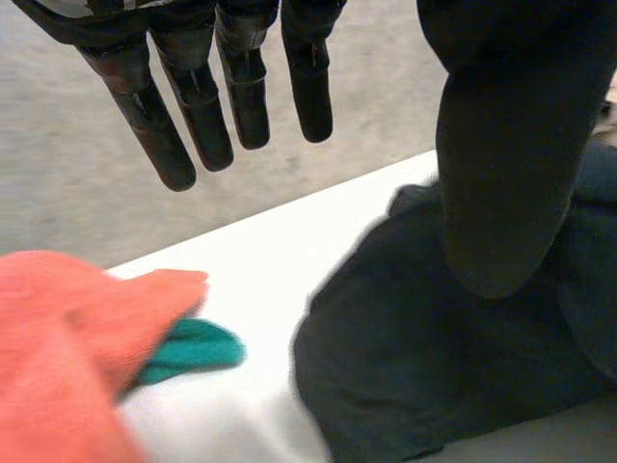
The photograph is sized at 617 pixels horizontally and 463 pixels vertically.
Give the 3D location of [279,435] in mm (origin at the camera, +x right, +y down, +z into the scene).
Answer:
(-18, 120, 224)

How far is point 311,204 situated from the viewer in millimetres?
706

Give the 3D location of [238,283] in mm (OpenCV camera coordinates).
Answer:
(-81, 55, 433)

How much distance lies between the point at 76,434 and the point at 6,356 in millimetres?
108

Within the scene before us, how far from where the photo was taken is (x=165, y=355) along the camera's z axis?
29.1 cm

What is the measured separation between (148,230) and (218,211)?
0.402 ft

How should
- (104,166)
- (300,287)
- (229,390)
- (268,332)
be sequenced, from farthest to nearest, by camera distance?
(104,166)
(300,287)
(268,332)
(229,390)

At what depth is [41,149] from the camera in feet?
1.716

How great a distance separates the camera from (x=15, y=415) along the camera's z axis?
0.732ft

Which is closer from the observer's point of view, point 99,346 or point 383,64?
point 99,346

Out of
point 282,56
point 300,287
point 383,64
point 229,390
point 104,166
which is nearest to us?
point 229,390

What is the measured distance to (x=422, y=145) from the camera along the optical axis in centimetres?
94.9

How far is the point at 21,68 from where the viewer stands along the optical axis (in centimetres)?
49.6

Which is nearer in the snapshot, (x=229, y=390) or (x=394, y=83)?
(x=229, y=390)

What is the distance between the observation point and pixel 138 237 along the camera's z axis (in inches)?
24.22

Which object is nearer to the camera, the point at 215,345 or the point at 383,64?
the point at 215,345

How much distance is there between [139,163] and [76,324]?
0.374 m

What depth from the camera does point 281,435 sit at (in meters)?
0.224

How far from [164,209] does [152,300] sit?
1.149 ft

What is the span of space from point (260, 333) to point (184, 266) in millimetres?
244

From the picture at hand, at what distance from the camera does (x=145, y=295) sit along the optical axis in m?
0.317

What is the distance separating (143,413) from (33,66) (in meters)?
0.494

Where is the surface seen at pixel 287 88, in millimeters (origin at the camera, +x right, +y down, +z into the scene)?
(-41, -277, 714)
